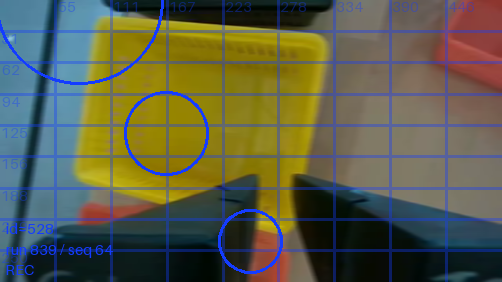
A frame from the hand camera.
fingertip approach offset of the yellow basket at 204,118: 12.5cm
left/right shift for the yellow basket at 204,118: 5.5cm left
